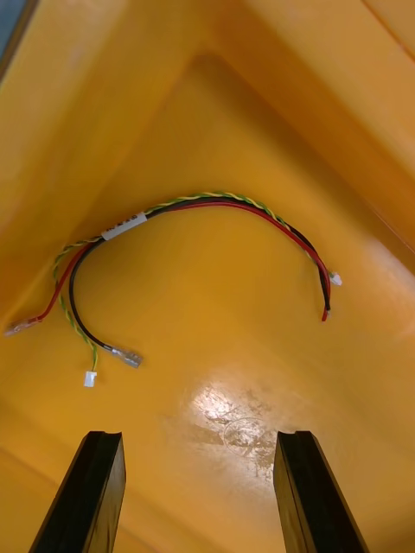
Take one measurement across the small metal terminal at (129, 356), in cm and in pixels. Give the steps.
Physical span ≈ 1.6 cm
Opposite edges: (115, 348), (139, 363)
Span in the image = sqrt((139 - 115)^2 + (363 - 348)^2) = 28 px
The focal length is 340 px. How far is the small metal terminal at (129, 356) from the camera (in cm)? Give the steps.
Depth = focal length * physical span / span in the image = 340 * 1.6 / 28 = 19.4 cm
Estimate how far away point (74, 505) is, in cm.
7.6
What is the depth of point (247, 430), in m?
0.200
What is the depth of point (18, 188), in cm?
13.6
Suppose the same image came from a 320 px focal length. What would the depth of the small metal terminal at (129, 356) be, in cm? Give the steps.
Depth = focal length * physical span / span in the image = 320 * 1.6 / 28 = 18.3 cm
